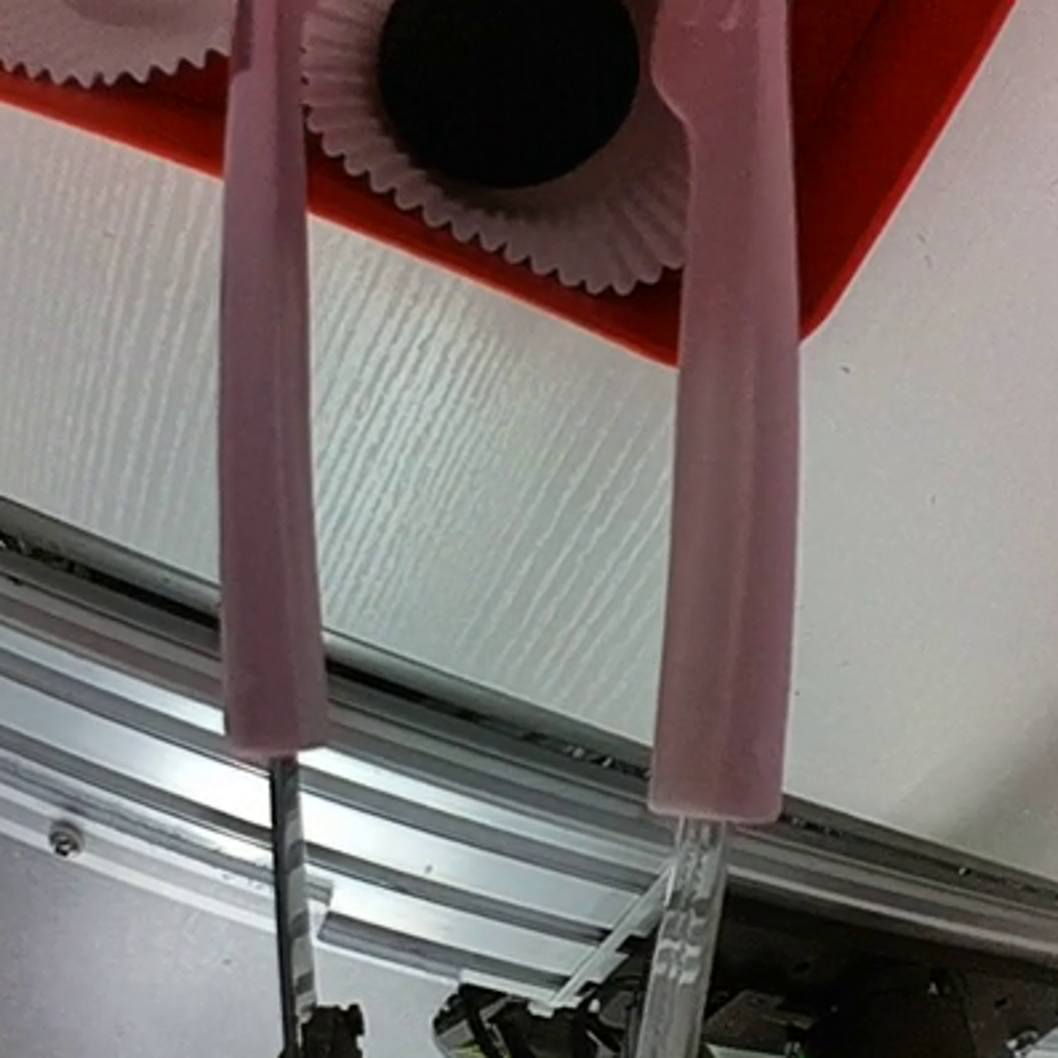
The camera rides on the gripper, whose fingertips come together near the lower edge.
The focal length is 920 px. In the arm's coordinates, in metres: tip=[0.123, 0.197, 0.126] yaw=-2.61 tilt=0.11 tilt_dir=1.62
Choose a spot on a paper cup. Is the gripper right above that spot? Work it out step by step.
Paper cup: at (568, 246)
Where the gripper would land: (511, 498)
Offset right in the image ≈ 0.011 m
Offset up in the image ≈ 0.062 m
Image right, in the arm's axes = (cos(yaw), sin(yaw)) = (cos(-2.61), sin(-2.61)) = (-0.862, -0.507)
Image up, in the arm's axes = (-sin(yaw), cos(yaw)) = (0.507, -0.862)
Move = offset right × image right + offset up × image up = 0.011 × (-0.862, -0.507) + 0.062 × (0.507, -0.862) = (0.022, -0.059) m
Target = tip + move = (0.123, 0.197) + (0.022, -0.059) = (0.145, 0.138) m
Length of the move = √(0.022² + (-0.059)²) = 0.063 m
Lined up (within 0.02 m)? 0.063 ≥ 0.02, so no
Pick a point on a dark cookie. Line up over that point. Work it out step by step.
Dark cookie: at (507, 57)
Where the gripper would land: (511, 498)
Offset right in the image ≈ 0.000 m
Offset up in the image ≈ 0.095 m
Image right, in the arm's axes = (cos(yaw), sin(yaw)) = (cos(-2.61), sin(-2.61)) = (-0.862, -0.507)
Image up, in the arm's axes = (-sin(yaw), cos(yaw)) = (0.507, -0.862)
Move = offset right × image right + offset up × image up = 0.000 × (-0.862, -0.507) + 0.095 × (0.507, -0.862) = (0.048, -0.082) m
Target = tip + move = (0.123, 0.197) + (0.048, -0.082) = (0.171, 0.115) m
Length of the move = √(0.048² + (-0.082)²) = 0.095 m
Already lined up (within 0.02 m)? 0.095 ≥ 0.02, so no
